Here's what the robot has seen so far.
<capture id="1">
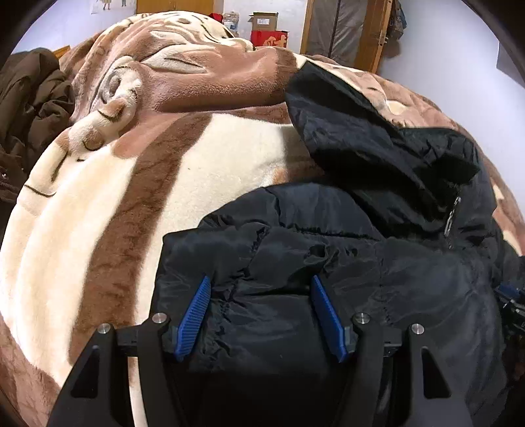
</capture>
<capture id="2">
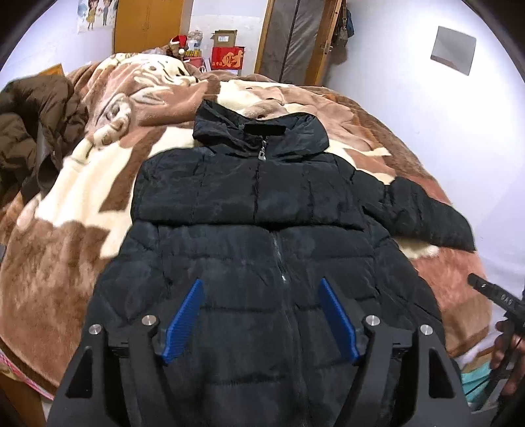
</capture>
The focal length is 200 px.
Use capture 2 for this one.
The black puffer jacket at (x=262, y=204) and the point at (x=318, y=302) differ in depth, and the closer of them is the point at (x=318, y=302).
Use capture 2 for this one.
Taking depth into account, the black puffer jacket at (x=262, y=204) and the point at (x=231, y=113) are 12.2 in apart.
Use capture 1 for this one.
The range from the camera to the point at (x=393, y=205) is 5.2 in.
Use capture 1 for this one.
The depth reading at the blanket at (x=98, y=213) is 6.1 in.
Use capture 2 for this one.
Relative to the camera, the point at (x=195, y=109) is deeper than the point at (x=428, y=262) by 8.5 in.
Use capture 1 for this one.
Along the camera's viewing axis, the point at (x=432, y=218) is 5.0 in out.
